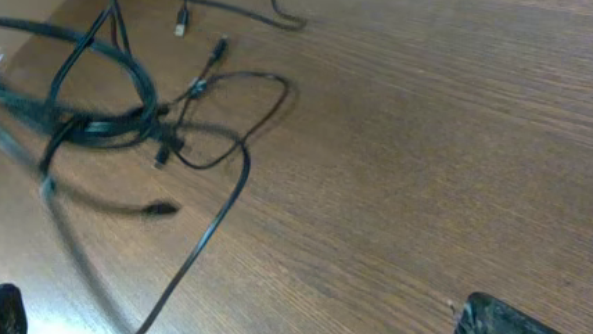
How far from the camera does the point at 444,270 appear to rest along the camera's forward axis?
0.963ft

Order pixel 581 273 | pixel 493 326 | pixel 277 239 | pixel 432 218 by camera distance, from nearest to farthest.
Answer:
pixel 493 326
pixel 581 273
pixel 432 218
pixel 277 239

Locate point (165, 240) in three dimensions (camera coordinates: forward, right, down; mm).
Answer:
(381, -113, 63)

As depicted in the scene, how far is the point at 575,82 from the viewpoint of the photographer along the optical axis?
1.068 feet

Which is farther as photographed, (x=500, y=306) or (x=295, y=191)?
(x=295, y=191)

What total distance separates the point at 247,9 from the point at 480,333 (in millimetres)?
476

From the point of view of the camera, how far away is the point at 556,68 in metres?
0.336

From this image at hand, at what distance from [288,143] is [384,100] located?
8.6cm

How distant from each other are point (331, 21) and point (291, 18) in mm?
49

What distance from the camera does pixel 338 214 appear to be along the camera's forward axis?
1.107ft

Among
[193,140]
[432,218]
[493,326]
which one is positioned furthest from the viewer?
[193,140]

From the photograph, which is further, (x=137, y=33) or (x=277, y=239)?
(x=137, y=33)

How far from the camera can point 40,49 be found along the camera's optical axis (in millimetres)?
651

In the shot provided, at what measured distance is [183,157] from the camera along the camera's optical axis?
0.424 m

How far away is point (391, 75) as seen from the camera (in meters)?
0.385

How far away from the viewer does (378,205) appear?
33.0cm

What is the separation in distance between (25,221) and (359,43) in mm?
394

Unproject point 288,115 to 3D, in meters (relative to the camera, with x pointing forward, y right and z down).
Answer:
(0.403, -0.008, -0.046)

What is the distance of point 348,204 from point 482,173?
0.302 ft

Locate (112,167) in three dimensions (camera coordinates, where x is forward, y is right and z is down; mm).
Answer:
(453, -192, 0)

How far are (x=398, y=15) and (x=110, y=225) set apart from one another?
0.332m

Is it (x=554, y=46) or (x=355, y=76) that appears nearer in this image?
(x=554, y=46)

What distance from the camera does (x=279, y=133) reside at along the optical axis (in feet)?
1.301
